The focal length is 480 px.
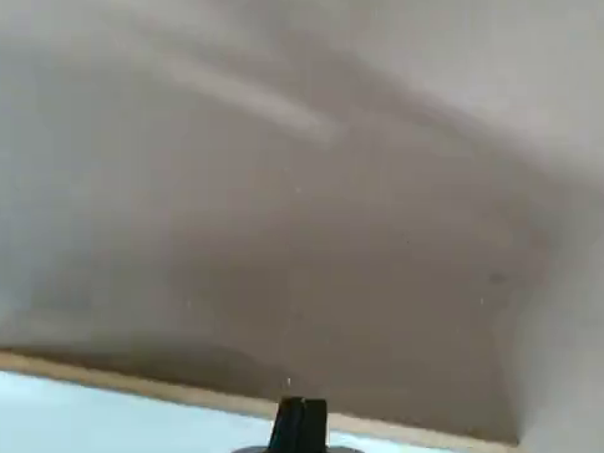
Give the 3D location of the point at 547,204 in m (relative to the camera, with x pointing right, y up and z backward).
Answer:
(0.113, 0.010, -0.215)

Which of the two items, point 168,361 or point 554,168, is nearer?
point 554,168

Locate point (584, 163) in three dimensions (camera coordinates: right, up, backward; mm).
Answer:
(124, 28, -205)

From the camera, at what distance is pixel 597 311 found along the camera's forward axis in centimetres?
23.9

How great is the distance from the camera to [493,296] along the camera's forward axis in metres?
0.24

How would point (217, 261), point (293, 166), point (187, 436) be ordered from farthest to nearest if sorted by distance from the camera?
point (187, 436), point (217, 261), point (293, 166)

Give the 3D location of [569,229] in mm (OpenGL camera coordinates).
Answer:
(126, -1, -219)

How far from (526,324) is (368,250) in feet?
0.32

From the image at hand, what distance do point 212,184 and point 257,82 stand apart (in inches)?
2.02

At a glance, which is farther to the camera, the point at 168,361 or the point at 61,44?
the point at 168,361

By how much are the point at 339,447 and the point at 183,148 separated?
5.76 inches

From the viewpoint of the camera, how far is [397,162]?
212 millimetres

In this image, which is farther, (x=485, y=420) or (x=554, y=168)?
(x=485, y=420)

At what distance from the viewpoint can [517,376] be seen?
26.4cm

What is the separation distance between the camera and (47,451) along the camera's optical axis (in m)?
0.26

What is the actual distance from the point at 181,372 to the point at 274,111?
165 mm

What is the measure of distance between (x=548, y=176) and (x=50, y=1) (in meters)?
0.22

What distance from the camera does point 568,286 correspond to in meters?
0.23

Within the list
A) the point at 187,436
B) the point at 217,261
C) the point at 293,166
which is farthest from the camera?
the point at 187,436

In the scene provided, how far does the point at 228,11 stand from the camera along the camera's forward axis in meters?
0.19

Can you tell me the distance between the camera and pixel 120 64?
20.3 centimetres

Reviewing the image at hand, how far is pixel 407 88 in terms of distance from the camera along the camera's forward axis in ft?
0.65

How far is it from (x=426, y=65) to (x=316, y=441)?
0.15m
